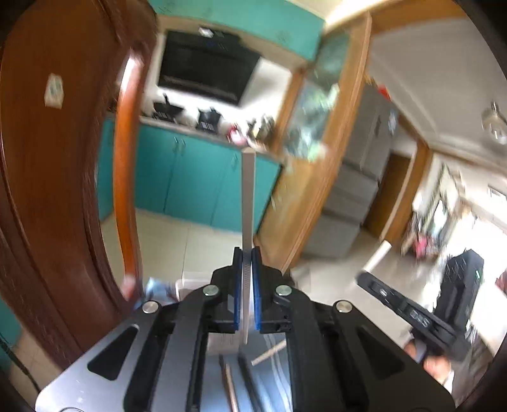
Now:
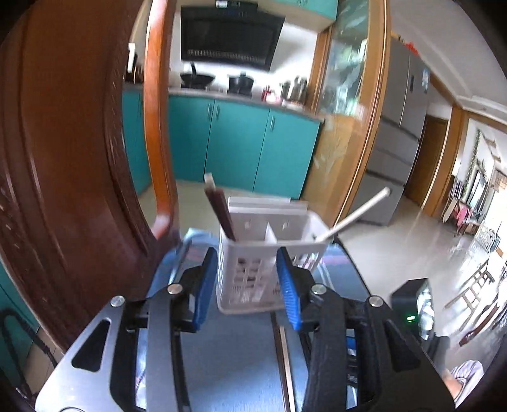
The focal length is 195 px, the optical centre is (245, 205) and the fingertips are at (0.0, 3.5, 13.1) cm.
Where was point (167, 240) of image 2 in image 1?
[133, 296]
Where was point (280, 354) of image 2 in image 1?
[226, 386]
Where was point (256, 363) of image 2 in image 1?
[208, 389]
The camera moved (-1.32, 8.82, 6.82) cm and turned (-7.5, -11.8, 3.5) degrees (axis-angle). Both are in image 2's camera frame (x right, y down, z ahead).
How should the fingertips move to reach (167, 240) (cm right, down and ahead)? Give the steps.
In image 1: (133, 296)
Lens distortion: too large to triangulate
Depth by eye ≈ 30.0 cm
Right of the camera ≈ -13.0 cm
Down from the camera ≈ 5.7 cm
Offset = (right, down, depth) − fingertips = (-13.0, 5.7, 30.0) − (0.0, 3.5, 13.1) = (-13.0, 2.2, 16.9) cm
Between the fingers? no
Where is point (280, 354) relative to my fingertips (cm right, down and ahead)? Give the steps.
In image 1: (226, 386)
Lens distortion: too large to triangulate
Depth by eye ≈ 22.4 cm
Right of the camera ≈ 5.2 cm
Down from the camera ≈ 22.0 cm
Offset = (right, down, depth) − fingertips = (5.2, 22.0, 22.4) − (0.0, 3.5, 13.1) = (5.2, 18.5, 9.3) cm
Between the fingers? no
